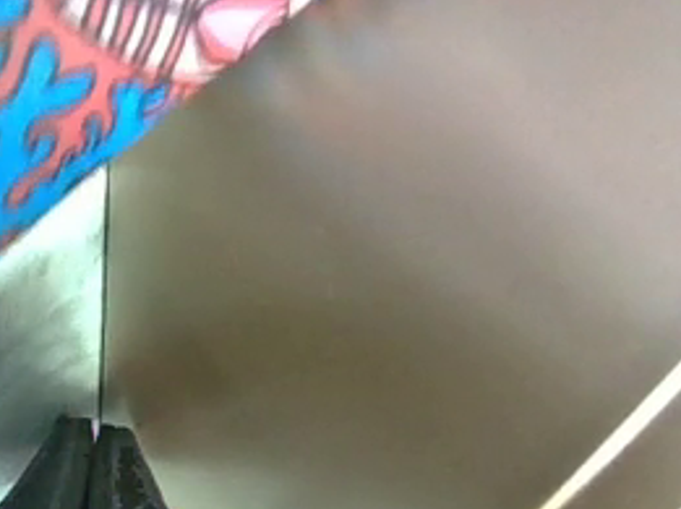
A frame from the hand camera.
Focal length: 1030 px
deeper of the point at (575,324) and the point at (217,502):
The point at (217,502).
the point at (259,246) depth from viewpoint:
10.8 cm.
the point at (653,231) camera depth:
10.3 cm.
the point at (58,272) depth value:
10.8 cm.
measured depth of the point at (507,484):
10.5 cm.
measured distance the point at (217,502) to the point at (653,231):
5.9 cm.
